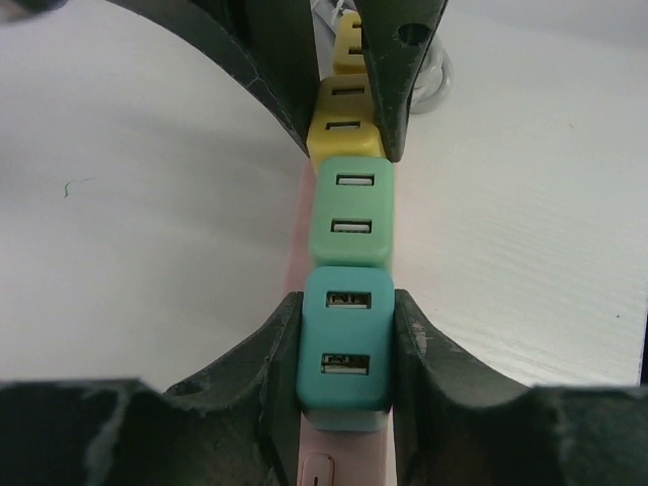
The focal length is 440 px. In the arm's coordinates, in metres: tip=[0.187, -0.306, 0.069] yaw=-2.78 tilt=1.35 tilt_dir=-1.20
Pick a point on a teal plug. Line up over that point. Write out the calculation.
Teal plug: at (348, 299)
Spot straight below the gripper: (348, 299)
Error right in the picture ≈ 0.002 m
Error up in the picture ≈ -0.009 m
Picture right, in the arm's axes = (cos(yaw), sin(yaw)) = (cos(-2.78), sin(-2.78)) = (-0.935, -0.354)
Picture up, in the arm's axes = (-sin(yaw), cos(yaw)) = (0.354, -0.935)
Move = error right · picture right + error up · picture up = 0.002 · (-0.935, -0.354) + (-0.009) · (0.354, -0.935) = (-0.005, 0.008) m
Goal = tip + move = (0.187, -0.306) + (-0.005, 0.008) = (0.182, -0.298) m
Length of the move = √((-0.005)² + 0.008²) = 0.009 m
Lined up before the move (within 0.02 m)? 0.009 < 0.02, so yes
